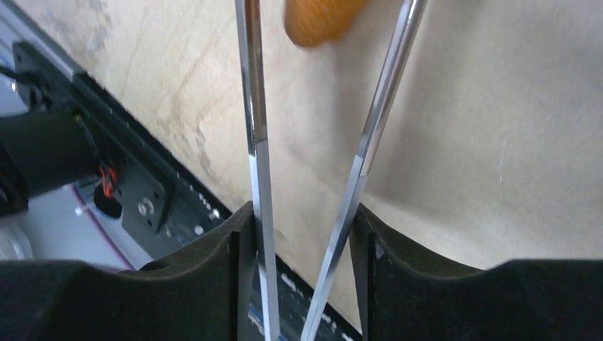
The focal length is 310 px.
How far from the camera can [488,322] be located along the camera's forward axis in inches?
1.60

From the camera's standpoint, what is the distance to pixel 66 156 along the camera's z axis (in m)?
0.237

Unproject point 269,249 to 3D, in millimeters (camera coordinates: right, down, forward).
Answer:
(-16, 32, 134)

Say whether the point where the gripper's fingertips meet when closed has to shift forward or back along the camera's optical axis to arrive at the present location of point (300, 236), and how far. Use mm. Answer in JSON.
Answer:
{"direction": "forward", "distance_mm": 48}

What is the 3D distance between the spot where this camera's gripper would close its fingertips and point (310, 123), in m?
0.044

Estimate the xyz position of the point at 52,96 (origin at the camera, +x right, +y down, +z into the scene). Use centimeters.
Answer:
(-22.3, -6.9, 26.5)

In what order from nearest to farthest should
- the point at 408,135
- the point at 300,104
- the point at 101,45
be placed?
1. the point at 408,135
2. the point at 300,104
3. the point at 101,45

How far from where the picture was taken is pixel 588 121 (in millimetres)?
103

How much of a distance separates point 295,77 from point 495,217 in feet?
0.367

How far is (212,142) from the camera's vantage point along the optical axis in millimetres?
203

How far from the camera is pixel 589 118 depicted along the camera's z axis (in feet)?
0.335

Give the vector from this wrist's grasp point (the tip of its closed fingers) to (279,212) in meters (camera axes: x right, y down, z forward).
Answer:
(-0.017, 0.008, 0.049)

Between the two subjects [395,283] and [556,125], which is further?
[556,125]

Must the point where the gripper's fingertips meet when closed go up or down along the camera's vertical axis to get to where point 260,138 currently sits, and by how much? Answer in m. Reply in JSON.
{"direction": "up", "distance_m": 0.030}

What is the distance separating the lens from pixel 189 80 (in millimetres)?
191

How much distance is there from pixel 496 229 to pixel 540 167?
0.033 metres

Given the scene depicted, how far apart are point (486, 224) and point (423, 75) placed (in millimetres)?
71

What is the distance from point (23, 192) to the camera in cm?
21.8

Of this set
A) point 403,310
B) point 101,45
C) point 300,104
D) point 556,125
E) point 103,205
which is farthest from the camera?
point 103,205

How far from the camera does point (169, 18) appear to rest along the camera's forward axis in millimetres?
179

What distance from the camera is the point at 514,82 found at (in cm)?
10.9

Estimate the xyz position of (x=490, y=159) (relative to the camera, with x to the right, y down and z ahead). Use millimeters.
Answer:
(74, -6, 123)

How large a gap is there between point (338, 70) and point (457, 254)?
0.342ft

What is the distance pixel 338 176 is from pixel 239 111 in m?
0.070

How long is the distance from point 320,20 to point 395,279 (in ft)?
0.326

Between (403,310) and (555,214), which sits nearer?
(403,310)

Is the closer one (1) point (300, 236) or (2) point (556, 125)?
(2) point (556, 125)
